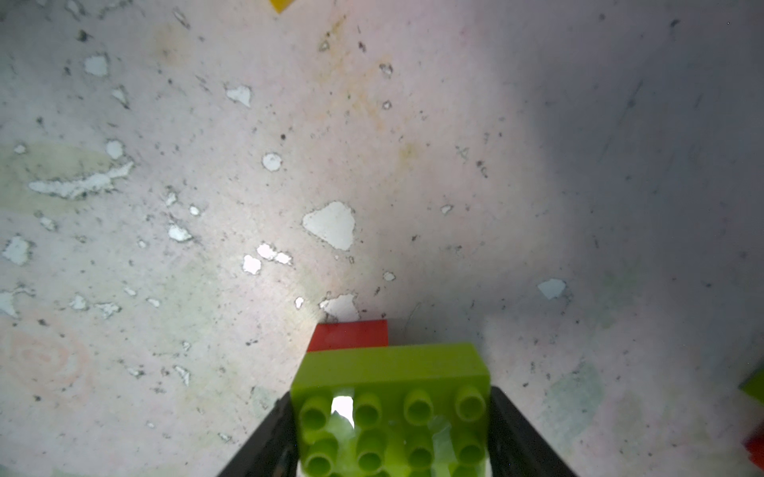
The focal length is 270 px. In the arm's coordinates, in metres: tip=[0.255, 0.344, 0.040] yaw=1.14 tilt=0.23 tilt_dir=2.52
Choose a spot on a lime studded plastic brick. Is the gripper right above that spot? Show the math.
Lime studded plastic brick: at (390, 408)
Where the gripper would land: (387, 399)
Error right in the picture: about 0.001 m
Error up in the picture: about 0.007 m, after correcting for the viewing angle (in raw pixels, the point is below the landing spot)
Picture right, in the arm's axes = (cos(yaw), sin(yaw)) = (cos(1.14), sin(1.14)) = (0.418, 0.909)
Picture up, in the arm's axes = (-sin(yaw), cos(yaw)) = (-0.909, 0.418)
Move = error right * picture right + error up * picture up = 0.001 * (0.418, 0.909) + 0.007 * (-0.909, 0.418) = (-0.006, 0.004) m
Goal = tip + move = (0.255, 0.344) + (-0.006, 0.004) = (0.249, 0.348) m
Length of the move = sqrt((-0.006)^2 + 0.004^2) = 0.007 m
Lined up (within 0.02 m)? 0.007 < 0.02, so yes
